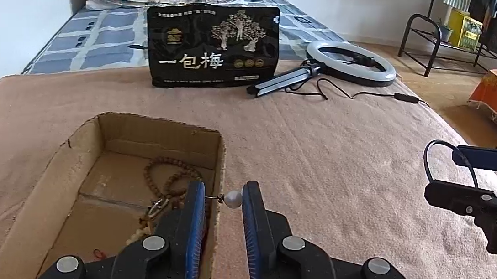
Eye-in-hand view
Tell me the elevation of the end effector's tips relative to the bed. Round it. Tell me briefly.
I'd estimate 16 cm.
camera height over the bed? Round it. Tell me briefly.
It's 26 cm up.
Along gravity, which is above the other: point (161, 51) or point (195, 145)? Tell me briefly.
Point (161, 51) is higher.
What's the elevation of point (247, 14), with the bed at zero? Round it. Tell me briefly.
It's 14 cm up.
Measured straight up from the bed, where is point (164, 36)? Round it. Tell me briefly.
Its height is 9 cm.
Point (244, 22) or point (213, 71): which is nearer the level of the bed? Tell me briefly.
It's point (213, 71).
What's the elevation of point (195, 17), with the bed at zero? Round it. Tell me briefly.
Its height is 13 cm.
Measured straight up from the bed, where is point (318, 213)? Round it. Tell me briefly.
It's 0 cm up.
